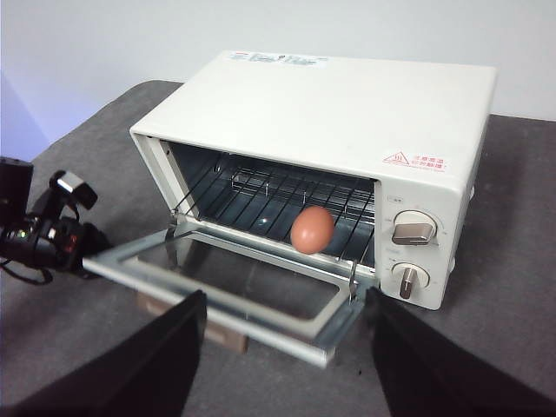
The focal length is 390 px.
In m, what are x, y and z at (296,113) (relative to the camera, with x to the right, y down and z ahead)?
(0.012, -0.098, 0.409)

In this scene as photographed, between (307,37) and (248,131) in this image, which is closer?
(248,131)

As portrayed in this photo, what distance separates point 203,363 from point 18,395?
0.217m

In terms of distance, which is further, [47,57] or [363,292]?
[47,57]

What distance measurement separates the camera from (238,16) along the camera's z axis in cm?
75.5

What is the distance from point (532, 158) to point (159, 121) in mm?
541

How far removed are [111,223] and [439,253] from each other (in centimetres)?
50.3

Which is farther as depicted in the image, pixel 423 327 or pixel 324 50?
pixel 324 50

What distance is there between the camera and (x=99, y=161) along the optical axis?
30.25 inches

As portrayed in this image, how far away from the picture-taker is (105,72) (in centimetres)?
100.0

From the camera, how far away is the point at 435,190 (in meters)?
0.310

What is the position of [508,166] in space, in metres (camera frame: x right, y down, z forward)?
(0.338, -0.062, 0.595)

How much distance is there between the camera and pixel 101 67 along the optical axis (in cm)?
99.3

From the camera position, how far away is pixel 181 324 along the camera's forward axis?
9.7 cm

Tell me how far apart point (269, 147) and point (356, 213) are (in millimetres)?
222

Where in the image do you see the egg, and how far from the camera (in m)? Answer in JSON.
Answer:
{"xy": [312, 228], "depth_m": 0.425}

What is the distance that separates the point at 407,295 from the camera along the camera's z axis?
39.2 cm

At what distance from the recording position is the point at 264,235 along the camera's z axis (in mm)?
488
